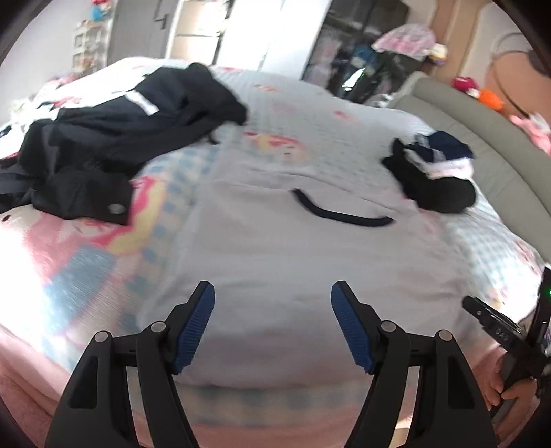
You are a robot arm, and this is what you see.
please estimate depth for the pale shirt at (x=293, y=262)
Around 7.1 in.
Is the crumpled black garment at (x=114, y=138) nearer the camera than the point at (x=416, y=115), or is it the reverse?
The crumpled black garment at (x=114, y=138).
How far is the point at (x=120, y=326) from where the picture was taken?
Around 3.6 in.
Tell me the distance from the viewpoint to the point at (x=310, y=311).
Around 6.0 in.
